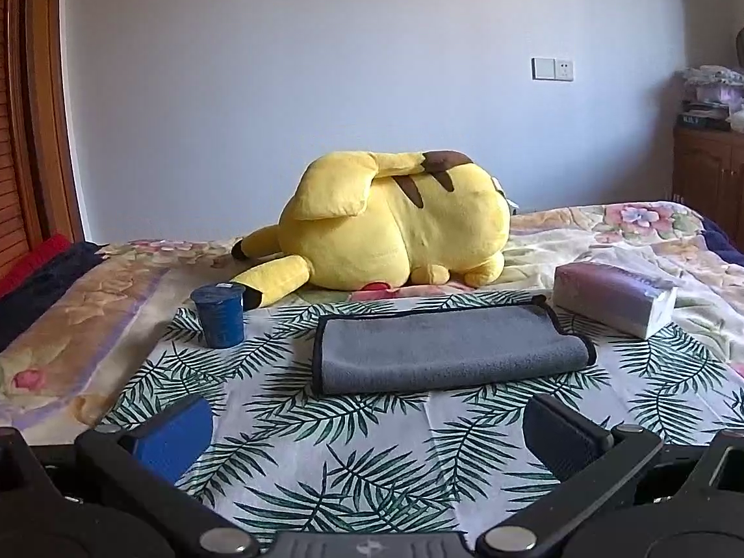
Which would need the larger protective sleeve, the tissue pack located at (613, 300) or the yellow plush located at (392, 232)?
Answer: the yellow plush
Held at the same distance in front of a wrist camera, which would block more of the view, the yellow plush located at (392, 232) or the tissue pack located at (613, 300)?
Answer: the yellow plush
Would the blue cup located at (219, 315) sit on the right once the photo is rotated through 180 degrees?
Answer: yes
